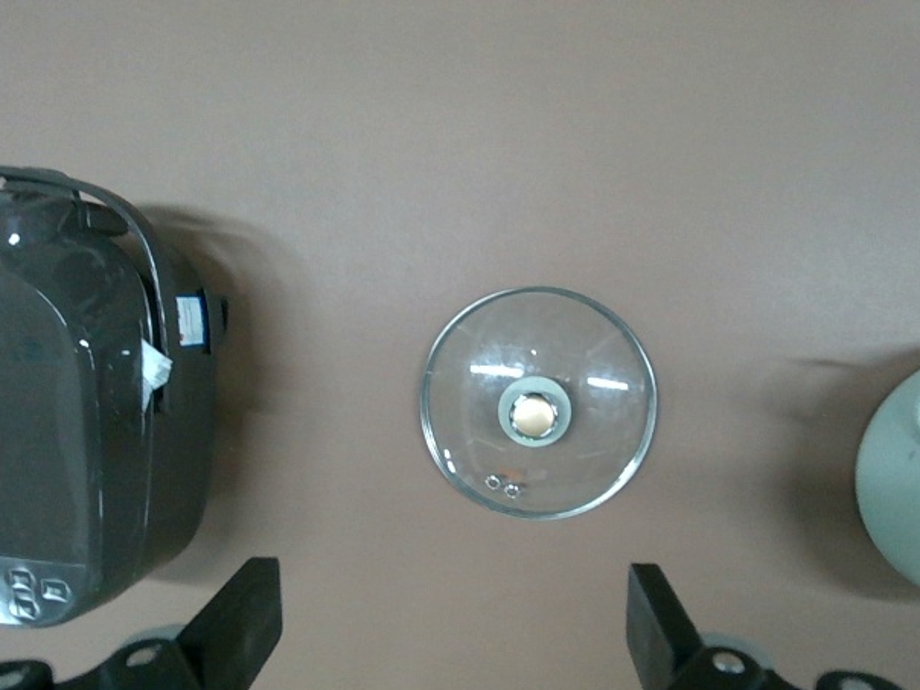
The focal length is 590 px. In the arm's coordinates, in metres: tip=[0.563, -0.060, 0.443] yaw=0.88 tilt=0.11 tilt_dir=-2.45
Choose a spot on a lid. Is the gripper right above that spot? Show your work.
Lid: pixel (539, 387)
Spot straight below the gripper: (526, 410)
Offset right in the picture ≈ 0.012 m
Offset up in the picture ≈ 0.019 m
Picture right, in the arm's axes = (cos(yaw), sin(yaw)) = (cos(0.88), sin(0.88)) = (0.637, 0.771)
Picture up, in the arm's axes = (-sin(yaw), cos(yaw)) = (-0.771, 0.637)
Move = offset right × picture right + offset up × picture up = 0.012 × (0.637, 0.771) + 0.019 × (-0.771, 0.637) = (-0.007, 0.021) m
Target = tip + move = (0.563, -0.060) + (-0.007, 0.021) = (0.556, -0.039) m
Length of the move = √((-0.007)² + 0.021²) = 0.022 m
Lined up (within 0.02 m)? 0.022 ≥ 0.02, so no
